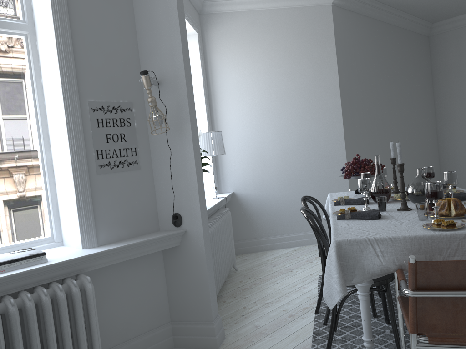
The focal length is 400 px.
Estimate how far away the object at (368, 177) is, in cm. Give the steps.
Opposite edges: (365, 172), (370, 196)
Actual size: about 19.8 cm
Size in the image = sqrt((370 - 365)^2 + (196 - 172)^2) = 25 px
Distance = focal length * actual size / size in the image = 400 * 19.8 / 25 = 316.8 cm
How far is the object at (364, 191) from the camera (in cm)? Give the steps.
Opposite edges: (363, 178), (365, 211)
Actual size: about 21.9 cm
Size in the image = sqrt((365 - 363)^2 + (211 - 178)^2) = 33 px
Distance = focal length * actual size / size in the image = 400 * 21.9 / 33 = 265.5 cm
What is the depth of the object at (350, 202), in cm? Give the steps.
Opposite edges: (333, 203), (364, 201)
Actual size: about 22.7 cm
Size in the image = sqrt((364 - 333)^2 + (203 - 201)^2) = 31 px
Distance = focal length * actual size / size in the image = 400 * 22.7 / 31 = 292.9 cm
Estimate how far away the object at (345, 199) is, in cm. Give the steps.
Opposite edges: (332, 201), (351, 198)
Actual size: about 15.3 cm
Size in the image = sqrt((351 - 332)^2 + (201 - 198)^2) = 19 px
Distance = focal length * actual size / size in the image = 400 * 15.3 / 19 = 322.1 cm
